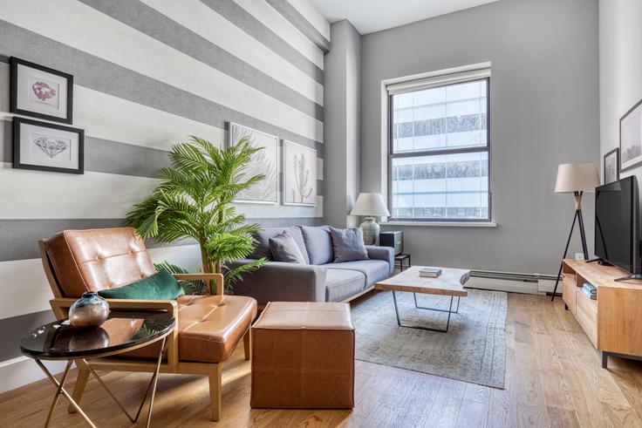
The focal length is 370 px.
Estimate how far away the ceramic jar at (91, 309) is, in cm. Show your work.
Opposite edges: (68, 311), (110, 311)
Physical size: about 15.0 cm
Size in pixels = 110 - 68 = 42 px
Depth = focal length * physical size / size in pixels = 370 * 15.0 / 42 = 132.1 cm
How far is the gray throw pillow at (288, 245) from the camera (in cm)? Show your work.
Opposite edges: (284, 231), (301, 264)
Physical size: about 32.2 cm
Size in pixels = sqrt((301 - 284)^2 + (264 - 231)^2) = 37 px
Depth = focal length * physical size / size in pixels = 370 * 32.2 / 37 = 322.0 cm
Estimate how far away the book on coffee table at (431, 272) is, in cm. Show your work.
Opposite edges: (418, 271), (441, 273)
Physical size: about 20.2 cm
Size in pixels = sqrt((441 - 418)^2 + (273 - 271)^2) = 23 px
Depth = focal length * physical size / size in pixels = 370 * 20.2 / 23 = 325.0 cm
